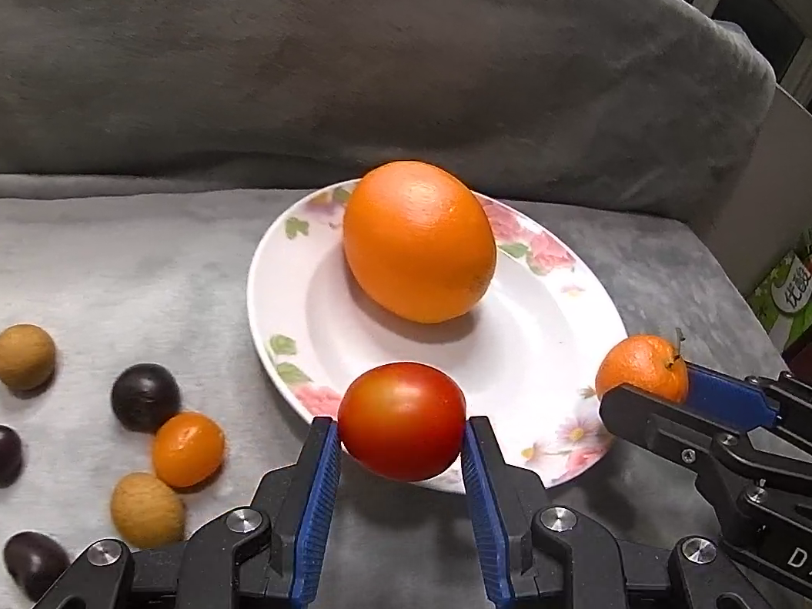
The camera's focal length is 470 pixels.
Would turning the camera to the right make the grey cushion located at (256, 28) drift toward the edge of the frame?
yes
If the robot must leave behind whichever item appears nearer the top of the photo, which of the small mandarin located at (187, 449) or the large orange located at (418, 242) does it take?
the small mandarin
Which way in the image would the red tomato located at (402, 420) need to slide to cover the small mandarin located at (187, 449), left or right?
left
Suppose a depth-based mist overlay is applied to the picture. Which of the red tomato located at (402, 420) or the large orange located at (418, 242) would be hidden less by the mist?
the red tomato
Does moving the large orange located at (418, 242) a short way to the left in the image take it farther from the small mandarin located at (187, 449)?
no
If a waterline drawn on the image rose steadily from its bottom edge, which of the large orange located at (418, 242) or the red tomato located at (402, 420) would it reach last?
the large orange
